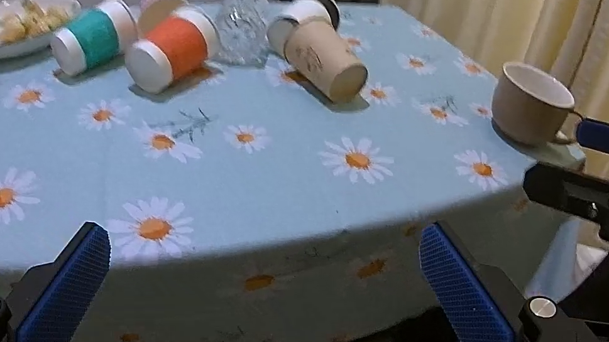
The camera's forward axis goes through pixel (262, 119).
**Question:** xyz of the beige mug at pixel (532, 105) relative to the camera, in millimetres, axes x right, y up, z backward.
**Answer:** [283, 15, -345]

